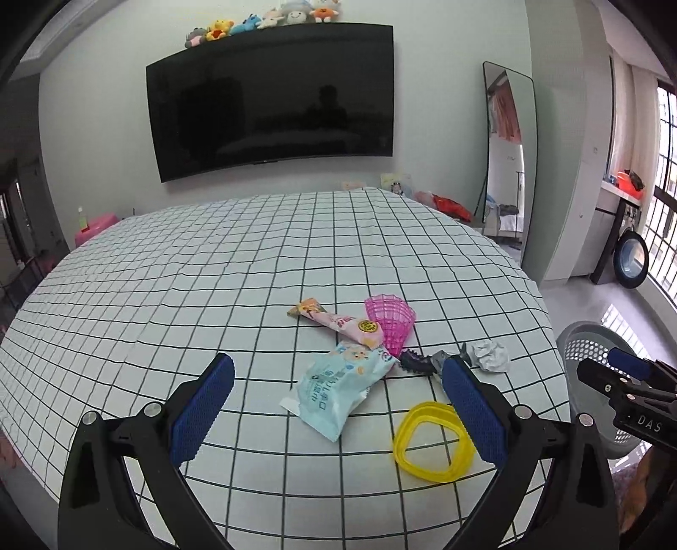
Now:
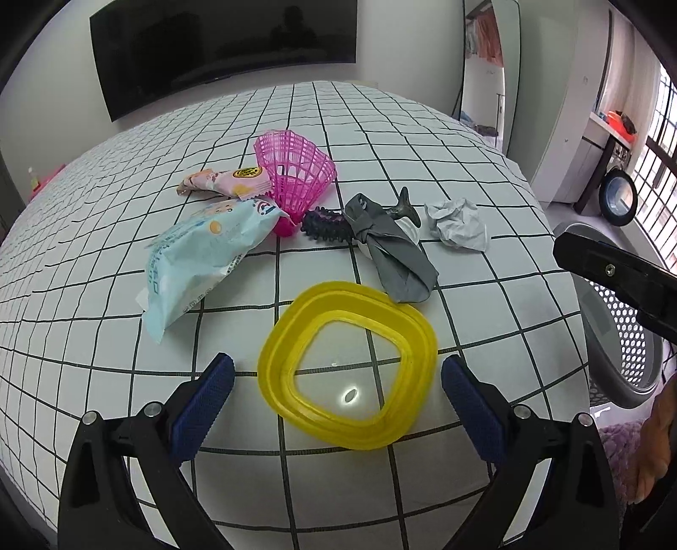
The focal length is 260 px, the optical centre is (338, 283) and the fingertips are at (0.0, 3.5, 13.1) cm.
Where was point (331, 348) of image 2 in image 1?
[423, 436]
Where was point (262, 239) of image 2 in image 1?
[382, 375]
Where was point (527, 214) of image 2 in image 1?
[538, 335]
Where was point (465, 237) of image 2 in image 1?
[496, 366]
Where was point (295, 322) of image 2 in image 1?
[407, 424]
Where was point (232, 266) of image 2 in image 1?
[367, 392]
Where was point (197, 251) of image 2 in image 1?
[350, 385]
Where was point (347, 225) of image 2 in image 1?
[431, 367]
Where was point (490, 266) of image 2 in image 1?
[509, 381]
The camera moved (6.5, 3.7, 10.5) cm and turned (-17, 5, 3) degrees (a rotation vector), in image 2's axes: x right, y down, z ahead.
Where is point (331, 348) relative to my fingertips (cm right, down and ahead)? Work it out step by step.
Match in image 1: (423, 436)
Lens distortion: too large to triangulate
Depth by eye ≈ 12.5 cm
Right of the camera = (x - centre x) × depth / focal length = (331 - 338) × 12.5 / 260 = -0.3 cm
Down from the camera = (y - centre y) × depth / focal length = (348 - 283) × 12.5 / 260 = 3.1 cm
Offset = (right, down, depth) - fingertips = (-0.3, 3.1, 12.5) - (0.0, 3.5, 13.1) = (-0.3, -0.4, -0.6) cm
Between the fingers? yes
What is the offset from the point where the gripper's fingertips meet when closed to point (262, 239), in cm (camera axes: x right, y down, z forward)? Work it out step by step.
Match in image 1: (382, 375)
Lens distortion: too large to triangulate
Depth by eye ≈ 13.8 cm
Right of the camera ≈ -4.2 cm
Down from the camera ≈ -2.4 cm
Offset = (right, down, depth) - fingertips = (-4.2, -2.4, 13.8) - (0.0, 3.5, 13.1) = (-4.2, -5.9, 0.7) cm
Between the fingers? no
